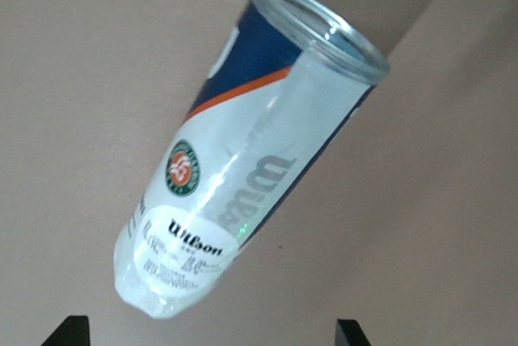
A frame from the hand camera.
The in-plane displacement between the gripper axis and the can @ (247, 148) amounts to 1.4 cm right and 7.6 cm up.
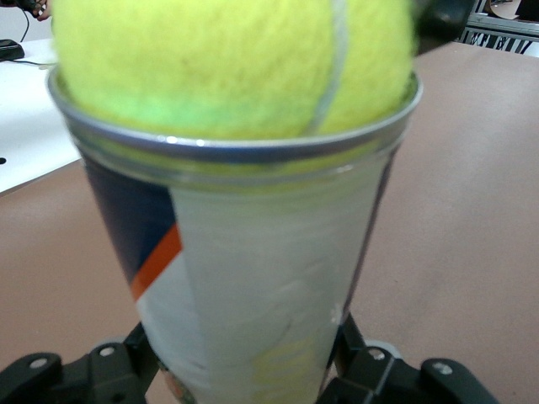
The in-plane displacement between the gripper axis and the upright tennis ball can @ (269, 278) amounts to 1.0 cm right and 5.3 cm up.
